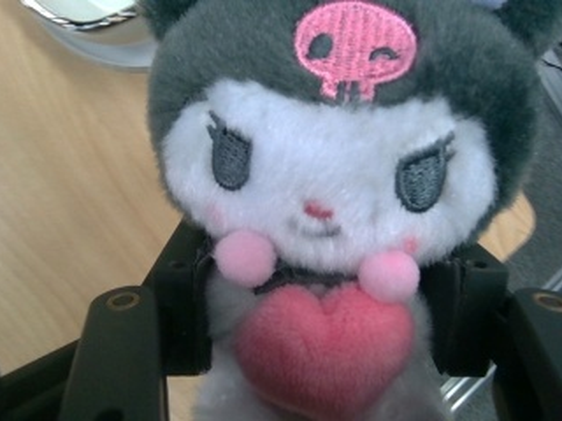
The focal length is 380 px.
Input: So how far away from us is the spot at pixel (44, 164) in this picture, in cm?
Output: Approximately 28.8 cm.
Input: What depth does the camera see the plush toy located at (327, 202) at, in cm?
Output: Somewhere near 6.7 cm.
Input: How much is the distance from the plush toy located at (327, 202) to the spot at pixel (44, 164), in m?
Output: About 0.292 m, straight-line.
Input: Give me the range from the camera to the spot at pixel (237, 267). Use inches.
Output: 2.8 in, roughly.
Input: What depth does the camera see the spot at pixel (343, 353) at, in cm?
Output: It's roughly 6.7 cm from the lens.
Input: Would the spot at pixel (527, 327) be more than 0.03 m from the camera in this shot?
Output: Yes
